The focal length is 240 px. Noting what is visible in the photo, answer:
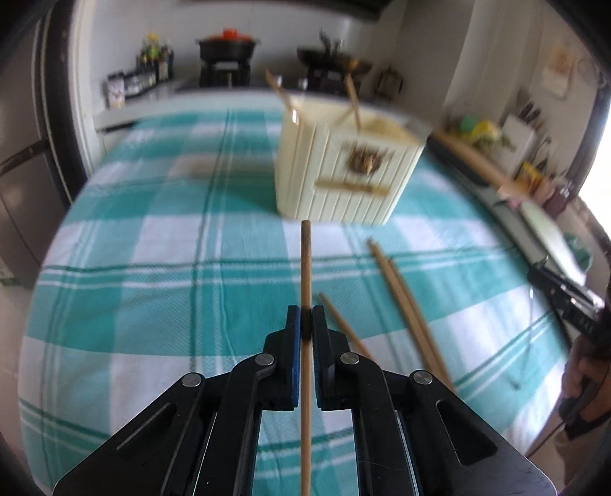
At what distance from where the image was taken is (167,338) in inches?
6.63

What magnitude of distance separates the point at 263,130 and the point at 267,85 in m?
0.353

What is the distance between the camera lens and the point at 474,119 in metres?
0.639

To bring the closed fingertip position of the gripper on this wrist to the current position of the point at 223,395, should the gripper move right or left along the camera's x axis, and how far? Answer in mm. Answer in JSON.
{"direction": "left", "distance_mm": 22}

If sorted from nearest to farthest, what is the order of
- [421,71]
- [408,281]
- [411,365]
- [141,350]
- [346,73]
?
[141,350] → [411,365] → [408,281] → [346,73] → [421,71]

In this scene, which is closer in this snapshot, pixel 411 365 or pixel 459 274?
pixel 411 365

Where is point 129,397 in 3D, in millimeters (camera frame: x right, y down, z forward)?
(-140, 117, 124)

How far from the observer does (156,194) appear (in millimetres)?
284

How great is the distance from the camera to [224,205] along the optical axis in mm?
290

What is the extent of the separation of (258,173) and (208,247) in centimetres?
16.9

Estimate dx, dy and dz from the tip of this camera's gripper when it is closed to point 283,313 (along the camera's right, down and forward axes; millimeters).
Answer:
(-18, 21, 78)

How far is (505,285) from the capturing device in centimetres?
29.5

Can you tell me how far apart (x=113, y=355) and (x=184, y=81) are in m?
0.992

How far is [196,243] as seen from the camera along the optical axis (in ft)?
0.792

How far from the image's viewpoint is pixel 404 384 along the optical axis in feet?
0.207

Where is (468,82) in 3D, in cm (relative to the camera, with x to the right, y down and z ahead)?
(71.9, -74.3, 62.6)

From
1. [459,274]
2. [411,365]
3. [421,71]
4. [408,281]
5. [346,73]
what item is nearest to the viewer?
[411,365]

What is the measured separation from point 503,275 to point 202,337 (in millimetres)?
466

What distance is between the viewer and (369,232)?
307 millimetres

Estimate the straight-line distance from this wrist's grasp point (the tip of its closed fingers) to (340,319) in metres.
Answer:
0.094

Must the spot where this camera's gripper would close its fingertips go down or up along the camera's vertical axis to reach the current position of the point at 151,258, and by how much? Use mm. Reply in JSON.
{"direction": "up", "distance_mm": 28}

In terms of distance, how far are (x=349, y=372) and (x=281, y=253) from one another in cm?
19.5

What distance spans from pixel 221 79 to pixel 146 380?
34.58 inches

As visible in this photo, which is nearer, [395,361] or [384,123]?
[395,361]

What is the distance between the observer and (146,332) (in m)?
0.165

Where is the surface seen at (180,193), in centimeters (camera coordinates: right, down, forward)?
(-17.3, -8.4, 29.3)

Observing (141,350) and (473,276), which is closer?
(141,350)
